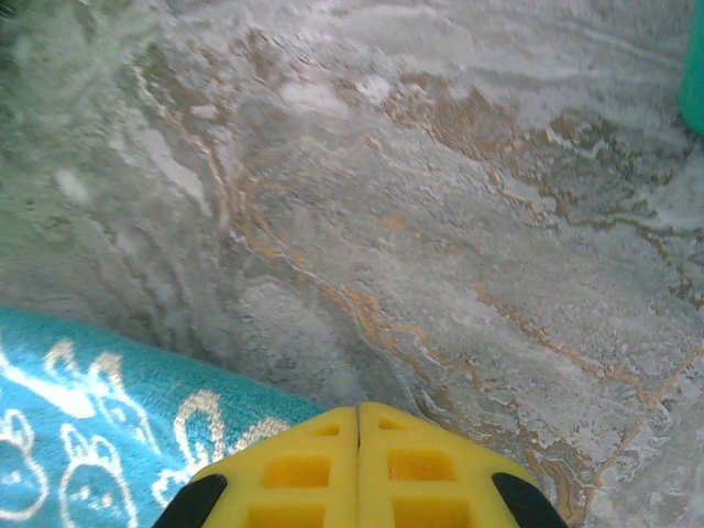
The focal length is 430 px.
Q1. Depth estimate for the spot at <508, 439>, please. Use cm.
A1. 16.5 cm

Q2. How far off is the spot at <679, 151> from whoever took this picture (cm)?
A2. 15.9 cm

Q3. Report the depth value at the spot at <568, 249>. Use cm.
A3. 16.7 cm

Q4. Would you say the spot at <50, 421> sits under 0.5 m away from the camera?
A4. yes

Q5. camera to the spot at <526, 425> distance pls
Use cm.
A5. 16.4 cm

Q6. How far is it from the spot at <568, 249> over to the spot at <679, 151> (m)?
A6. 0.053 m

